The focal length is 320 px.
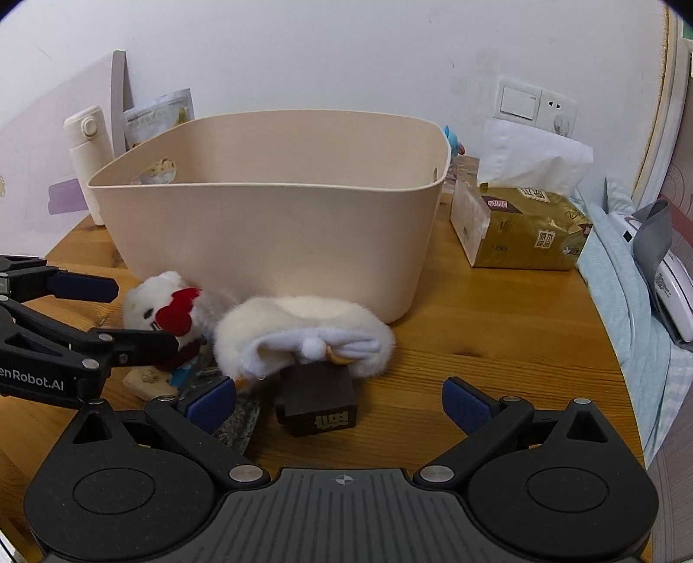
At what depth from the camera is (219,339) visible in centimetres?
16.4

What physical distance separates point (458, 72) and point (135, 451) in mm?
640

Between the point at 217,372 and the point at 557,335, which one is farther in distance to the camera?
the point at 557,335

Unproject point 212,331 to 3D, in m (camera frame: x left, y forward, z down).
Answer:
(0.080, 0.185, 0.016)

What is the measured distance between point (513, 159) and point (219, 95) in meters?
0.575

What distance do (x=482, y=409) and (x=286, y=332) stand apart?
0.099 metres

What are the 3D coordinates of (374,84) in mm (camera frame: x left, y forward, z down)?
(-55, 486, -399)

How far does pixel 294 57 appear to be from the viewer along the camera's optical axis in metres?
0.463

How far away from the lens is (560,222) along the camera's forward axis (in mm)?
258

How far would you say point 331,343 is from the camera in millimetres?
166

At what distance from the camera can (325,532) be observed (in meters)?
0.042

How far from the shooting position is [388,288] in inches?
8.11

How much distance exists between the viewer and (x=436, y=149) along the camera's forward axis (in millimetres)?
259

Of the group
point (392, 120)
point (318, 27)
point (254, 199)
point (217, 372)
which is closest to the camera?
point (254, 199)

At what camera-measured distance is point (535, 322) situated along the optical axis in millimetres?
249

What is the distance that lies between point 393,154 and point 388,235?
0.619ft

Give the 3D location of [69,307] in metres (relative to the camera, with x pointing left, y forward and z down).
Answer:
(0.302, 0.260, 0.003)

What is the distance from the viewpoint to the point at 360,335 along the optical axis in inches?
6.80

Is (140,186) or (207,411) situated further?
(140,186)

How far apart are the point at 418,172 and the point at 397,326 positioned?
0.545 ft

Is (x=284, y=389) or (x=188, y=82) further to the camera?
(x=188, y=82)

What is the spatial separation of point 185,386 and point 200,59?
64.3 centimetres

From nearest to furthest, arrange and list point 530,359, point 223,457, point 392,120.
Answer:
point 223,457 → point 530,359 → point 392,120
